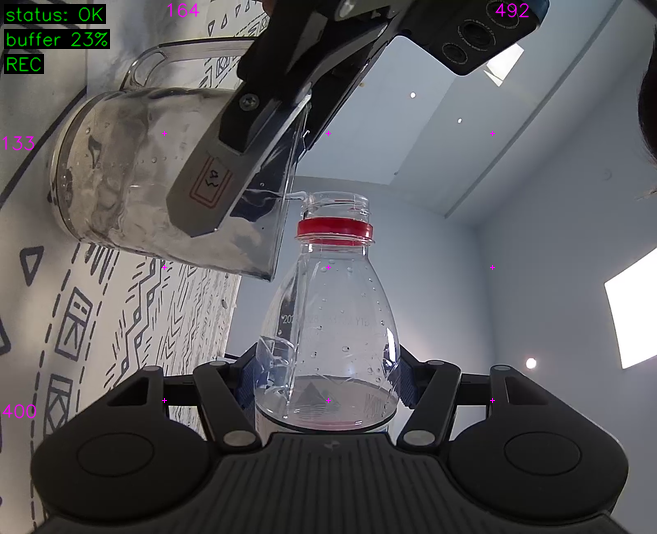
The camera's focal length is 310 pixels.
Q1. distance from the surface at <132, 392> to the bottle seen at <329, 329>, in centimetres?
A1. 6.6 centimetres

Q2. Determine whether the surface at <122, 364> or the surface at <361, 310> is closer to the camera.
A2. the surface at <361, 310>

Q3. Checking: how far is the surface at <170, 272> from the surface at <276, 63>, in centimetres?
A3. 23.7 centimetres

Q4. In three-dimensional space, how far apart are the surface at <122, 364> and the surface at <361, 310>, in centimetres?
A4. 18.2 centimetres

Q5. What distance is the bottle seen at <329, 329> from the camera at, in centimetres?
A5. 9.7 centimetres

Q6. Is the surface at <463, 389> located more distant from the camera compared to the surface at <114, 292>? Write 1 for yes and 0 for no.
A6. 0

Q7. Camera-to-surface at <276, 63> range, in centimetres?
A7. 7.1 centimetres

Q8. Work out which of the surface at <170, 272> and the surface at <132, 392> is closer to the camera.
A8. the surface at <132, 392>

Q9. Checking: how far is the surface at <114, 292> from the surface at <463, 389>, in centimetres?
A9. 19.1 centimetres

